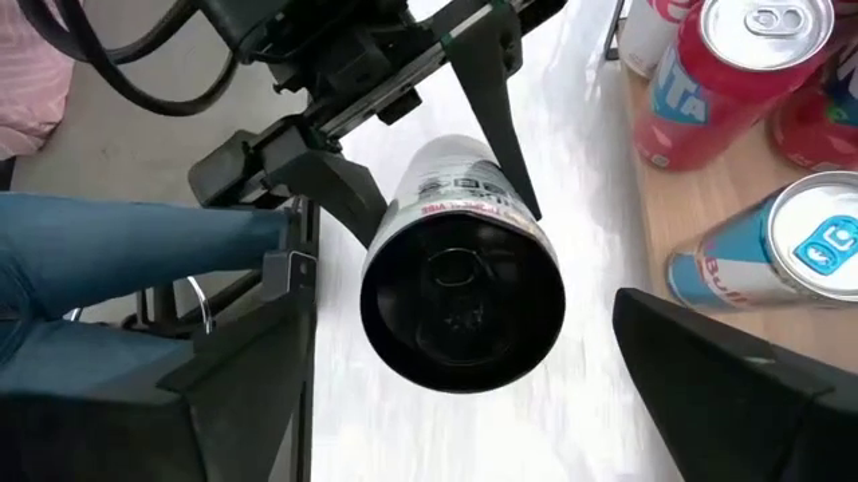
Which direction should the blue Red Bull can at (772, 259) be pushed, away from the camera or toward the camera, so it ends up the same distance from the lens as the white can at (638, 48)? away from the camera
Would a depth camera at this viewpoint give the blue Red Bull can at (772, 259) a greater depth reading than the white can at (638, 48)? no
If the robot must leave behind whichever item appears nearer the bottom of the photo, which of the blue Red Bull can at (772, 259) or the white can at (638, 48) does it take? the white can
